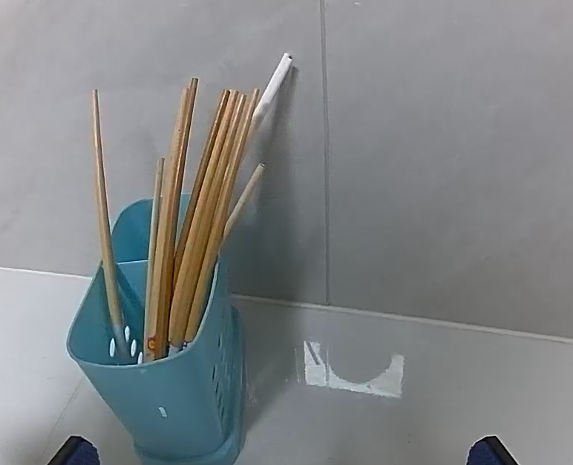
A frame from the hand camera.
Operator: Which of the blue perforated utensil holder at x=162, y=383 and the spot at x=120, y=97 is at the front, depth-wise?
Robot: The blue perforated utensil holder at x=162, y=383, by the look of it.
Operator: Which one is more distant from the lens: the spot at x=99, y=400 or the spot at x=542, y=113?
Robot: The spot at x=99, y=400, I'd say.
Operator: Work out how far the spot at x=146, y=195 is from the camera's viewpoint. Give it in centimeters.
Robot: Estimated at 39.0 cm.
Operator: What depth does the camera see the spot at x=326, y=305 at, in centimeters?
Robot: That's 41.6 cm.
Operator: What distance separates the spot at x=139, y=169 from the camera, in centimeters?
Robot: 37.4 cm or so.
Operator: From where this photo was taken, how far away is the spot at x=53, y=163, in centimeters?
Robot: Roughly 39.2 cm.
